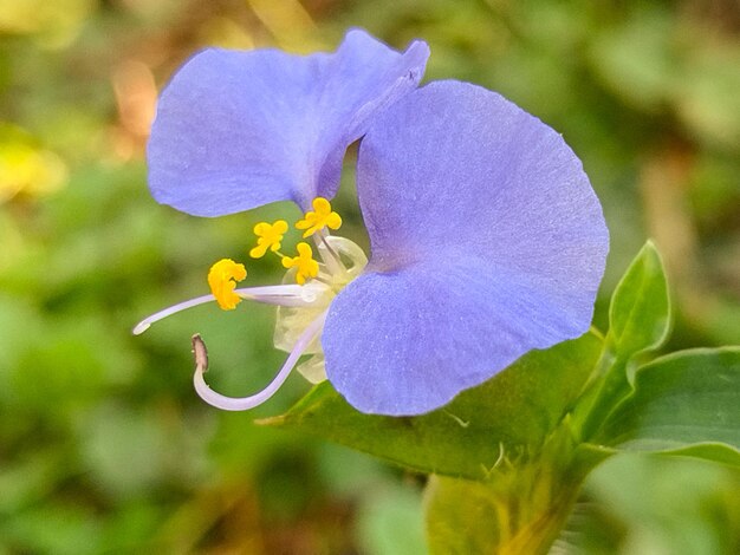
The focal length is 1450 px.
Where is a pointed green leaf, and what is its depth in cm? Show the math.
Position in the image: (465, 418)
Endpoints: (264, 423), (578, 392)
Apparent size = √((578 - 264)² + (423 - 392)²) = 316 px
True size ≈ 1.5 cm
Distance = focal length · true size / apparent size = 1450 · 1.5 / 316 = 6.9 cm
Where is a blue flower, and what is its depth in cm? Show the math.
Position in the image: (420, 204)
Endpoints: (168, 91), (586, 328)
Apparent size = √((586 - 168)² + (328 - 91)²) = 481 px
True size ≈ 2.2 cm
Distance = focal length · true size / apparent size = 1450 · 2.2 / 481 = 6.6 cm
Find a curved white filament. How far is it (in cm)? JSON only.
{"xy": [246, 293], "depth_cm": 7.2}
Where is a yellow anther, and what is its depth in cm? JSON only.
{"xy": [226, 282], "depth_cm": 7.3}
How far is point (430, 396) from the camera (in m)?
0.062
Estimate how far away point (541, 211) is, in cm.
6.5
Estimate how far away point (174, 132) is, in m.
0.077
